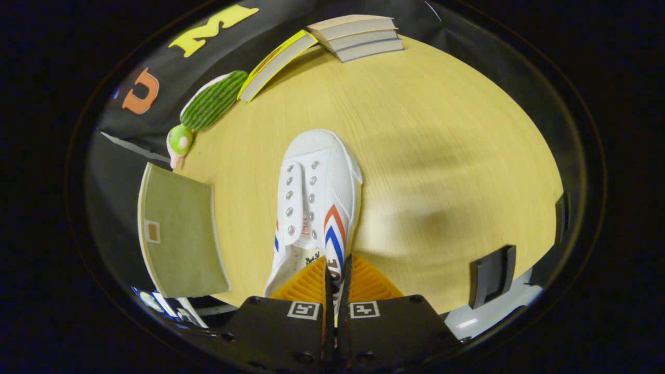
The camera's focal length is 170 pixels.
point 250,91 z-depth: 33.1 centimetres.
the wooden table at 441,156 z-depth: 18.1 centimetres.
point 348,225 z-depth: 14.0 centimetres.
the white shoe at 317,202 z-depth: 15.0 centimetres.
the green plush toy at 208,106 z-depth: 33.5 centimetres.
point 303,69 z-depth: 32.4 centimetres.
